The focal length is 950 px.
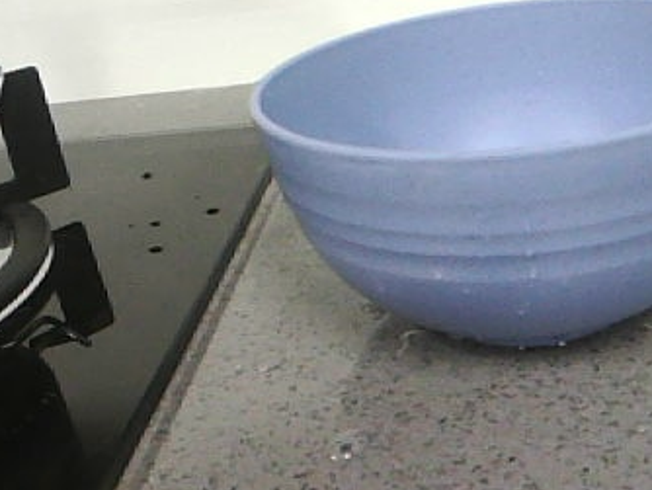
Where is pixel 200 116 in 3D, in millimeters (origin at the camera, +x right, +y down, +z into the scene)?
(-68, -70, 538)

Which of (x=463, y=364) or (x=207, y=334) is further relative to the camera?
(x=207, y=334)

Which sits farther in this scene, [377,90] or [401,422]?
[377,90]

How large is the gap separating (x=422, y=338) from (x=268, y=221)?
0.121 metres

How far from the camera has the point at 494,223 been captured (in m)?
0.214

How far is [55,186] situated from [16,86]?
44mm

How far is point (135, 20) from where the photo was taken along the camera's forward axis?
58.1cm

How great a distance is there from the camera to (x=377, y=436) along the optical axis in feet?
0.805

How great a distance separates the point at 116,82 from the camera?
1.963 ft

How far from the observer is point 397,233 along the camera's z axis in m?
0.228

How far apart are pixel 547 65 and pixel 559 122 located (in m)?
0.020

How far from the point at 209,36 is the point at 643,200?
0.411 metres

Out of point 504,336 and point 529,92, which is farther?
point 529,92

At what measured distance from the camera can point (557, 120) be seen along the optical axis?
1.129 ft

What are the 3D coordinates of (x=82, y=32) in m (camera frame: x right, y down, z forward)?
(-0.141, -0.123, 0.586)

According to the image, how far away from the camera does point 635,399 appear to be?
24.0 cm

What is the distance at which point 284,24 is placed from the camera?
574mm

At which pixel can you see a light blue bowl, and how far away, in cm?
(531,159), 20.3 cm
